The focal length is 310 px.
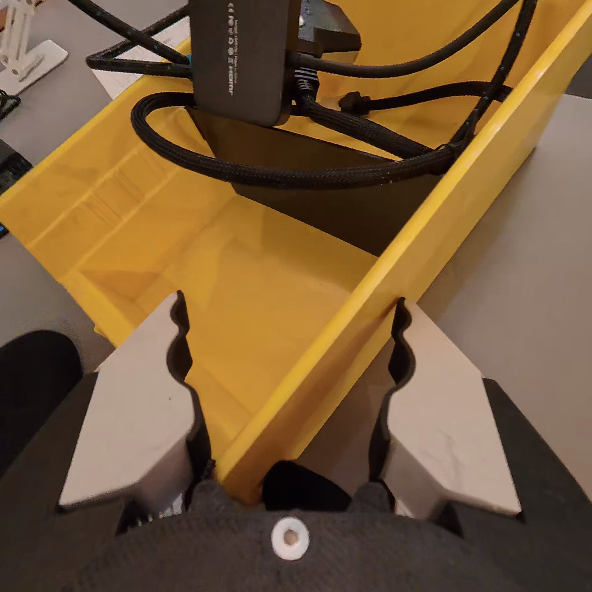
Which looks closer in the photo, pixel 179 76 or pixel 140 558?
pixel 140 558

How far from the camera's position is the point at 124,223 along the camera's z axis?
22.3 centimetres

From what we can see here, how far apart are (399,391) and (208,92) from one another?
0.589 feet

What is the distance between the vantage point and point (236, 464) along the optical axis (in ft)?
0.29

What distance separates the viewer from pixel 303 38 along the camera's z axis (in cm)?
17.2

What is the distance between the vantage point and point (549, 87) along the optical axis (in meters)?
0.14

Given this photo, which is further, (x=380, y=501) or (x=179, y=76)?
(x=179, y=76)

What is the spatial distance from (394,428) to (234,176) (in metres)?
0.11

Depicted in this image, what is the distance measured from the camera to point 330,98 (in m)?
0.29

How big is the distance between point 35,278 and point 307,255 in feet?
0.94

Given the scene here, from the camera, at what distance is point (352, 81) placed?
0.28 meters

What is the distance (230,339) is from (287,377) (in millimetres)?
116

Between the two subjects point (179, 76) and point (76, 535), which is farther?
point (179, 76)

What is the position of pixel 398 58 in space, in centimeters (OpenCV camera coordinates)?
(7.4, -16.8, 24.5)

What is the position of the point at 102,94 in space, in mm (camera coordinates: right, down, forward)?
(-330, -336, 560)

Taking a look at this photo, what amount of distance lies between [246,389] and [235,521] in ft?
0.45

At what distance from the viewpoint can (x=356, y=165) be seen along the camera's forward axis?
0.542 feet

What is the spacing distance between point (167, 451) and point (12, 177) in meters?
0.47

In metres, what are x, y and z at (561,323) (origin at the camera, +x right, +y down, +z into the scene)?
(0.137, 0.016, 0.163)

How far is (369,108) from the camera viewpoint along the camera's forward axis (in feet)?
0.86

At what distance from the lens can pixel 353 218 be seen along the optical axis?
19.6cm
